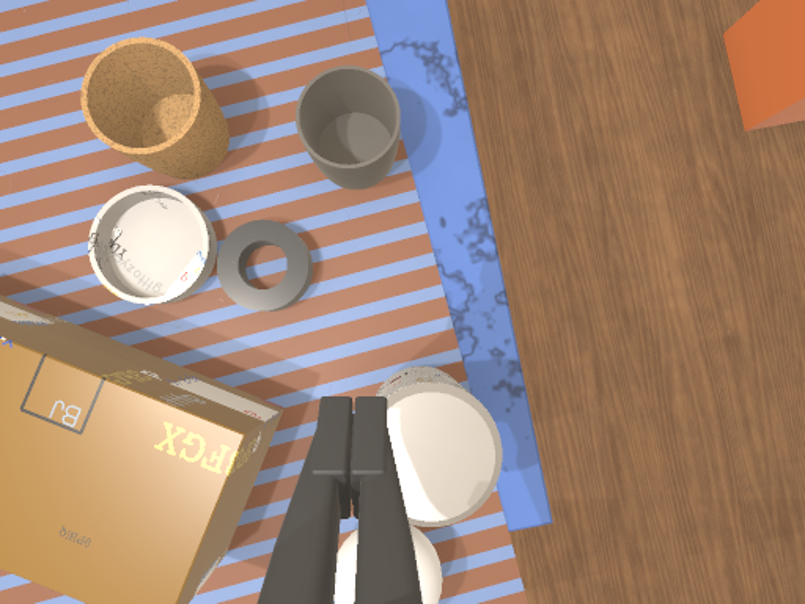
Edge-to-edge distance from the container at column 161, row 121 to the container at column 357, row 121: 2.1 inches
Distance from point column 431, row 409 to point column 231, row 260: 7.1 inches
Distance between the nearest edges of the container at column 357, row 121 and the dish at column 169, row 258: 3.2 inches
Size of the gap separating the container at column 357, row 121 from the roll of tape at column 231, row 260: 1.6 inches
